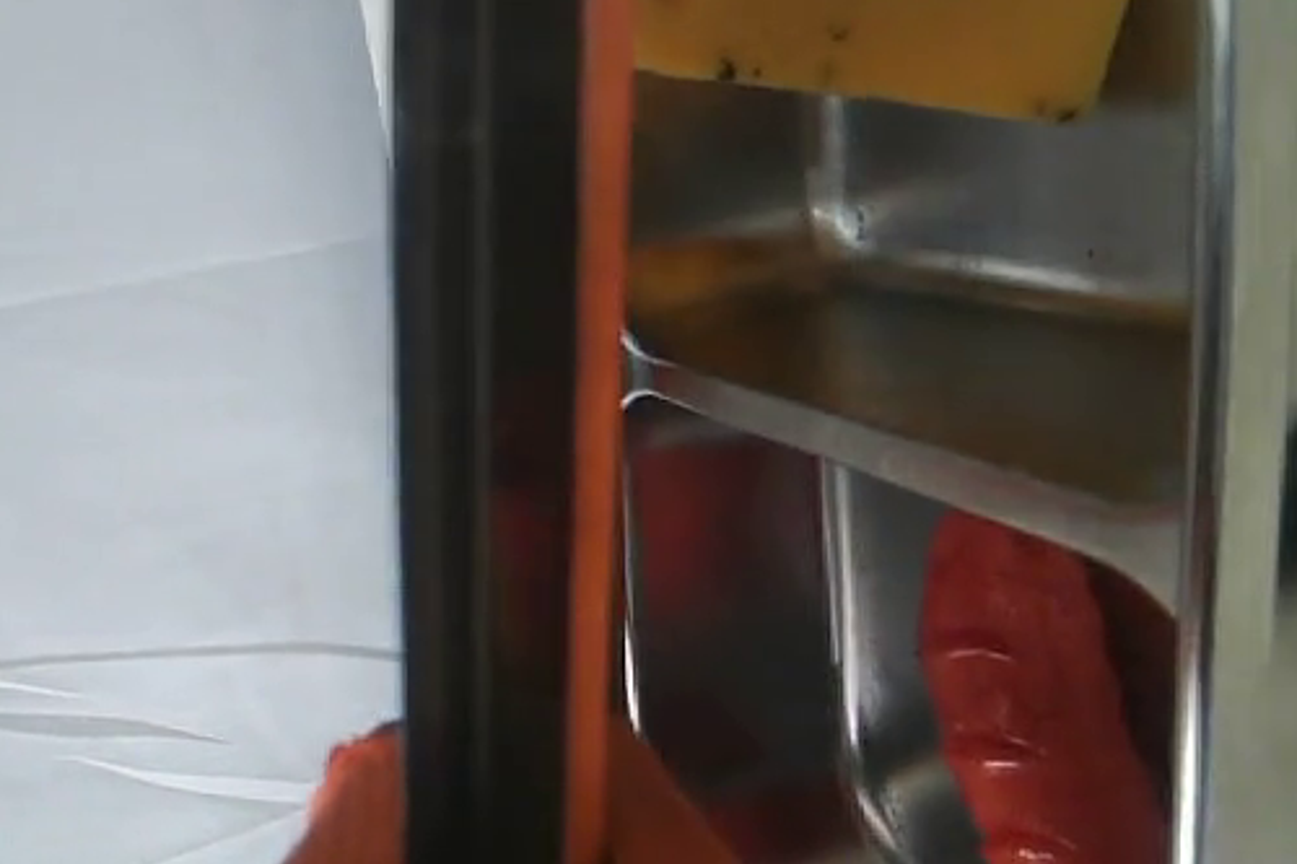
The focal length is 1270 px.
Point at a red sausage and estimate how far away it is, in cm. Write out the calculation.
Position in the image: (1025, 694)
Edge pixels: (978, 827), (1146, 775)
Apparent size = √((1146 − 978)² + (827 − 775)²) = 176 px
Real size ≈ 2.5 cm
Depth = focal length × real size ÷ apparent size = 1270 × 2.5 ÷ 176 = 18.0 cm
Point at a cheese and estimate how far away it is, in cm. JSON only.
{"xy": [955, 11], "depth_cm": 16.6}
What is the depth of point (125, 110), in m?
0.507
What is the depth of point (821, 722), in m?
0.262
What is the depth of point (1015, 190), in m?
0.198
